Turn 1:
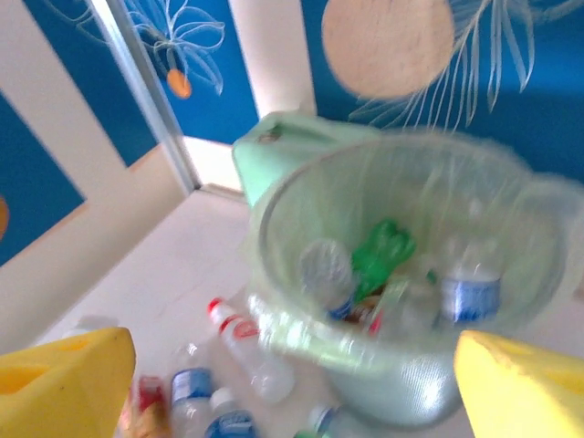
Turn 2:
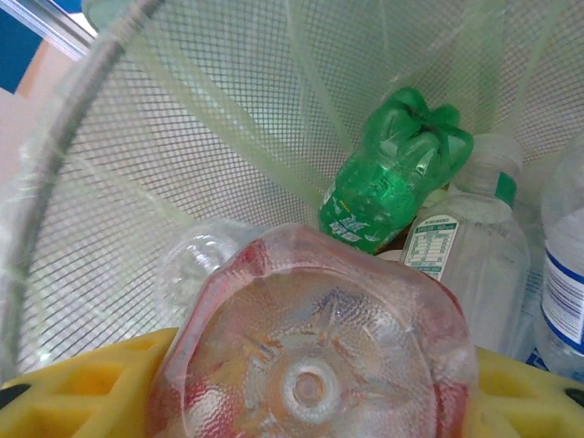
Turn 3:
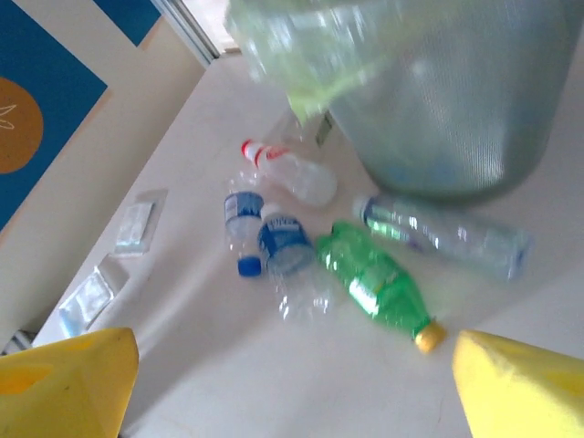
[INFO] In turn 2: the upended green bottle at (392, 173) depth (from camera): 20cm
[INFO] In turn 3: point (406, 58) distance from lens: 23cm
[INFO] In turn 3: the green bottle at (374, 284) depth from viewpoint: 35cm
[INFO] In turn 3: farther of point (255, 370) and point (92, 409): Point (255, 370)
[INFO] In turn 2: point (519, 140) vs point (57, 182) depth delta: 7cm
